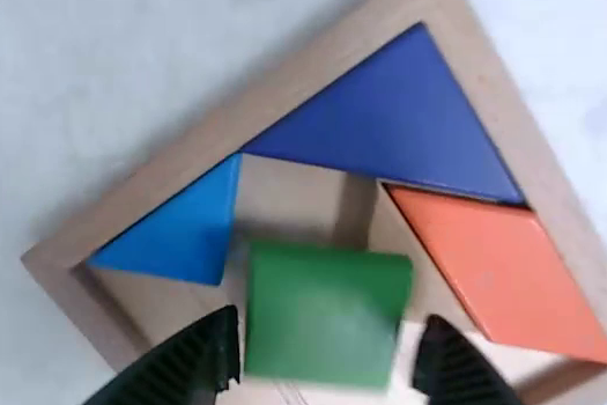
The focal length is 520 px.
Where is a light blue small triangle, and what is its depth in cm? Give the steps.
Location: (180, 236)
Endpoints: (162, 205), (217, 283)
Size in pixels = sqrt((217 - 162)^2 + (283 - 205)^2) = 95 px
True size ≈ 2.3 cm
Depth = focal length * true size / size in pixels = 520 * 2.3 / 95 = 12.6 cm
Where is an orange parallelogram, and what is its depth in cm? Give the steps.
Location: (498, 277)
Endpoints: (462, 304), (552, 244)
Size in pixels = sqrt((552 - 462)^2 + (304 - 244)^2) = 108 px
True size ≈ 2.5 cm
Depth = focal length * true size / size in pixels = 520 * 2.5 / 108 = 12.0 cm
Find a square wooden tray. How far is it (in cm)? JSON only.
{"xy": [180, 174], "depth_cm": 12.2}
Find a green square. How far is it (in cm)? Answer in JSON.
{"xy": [325, 311], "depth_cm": 11.8}
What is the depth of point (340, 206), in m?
0.13
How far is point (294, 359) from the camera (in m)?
0.12
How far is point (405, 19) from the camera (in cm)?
10.9
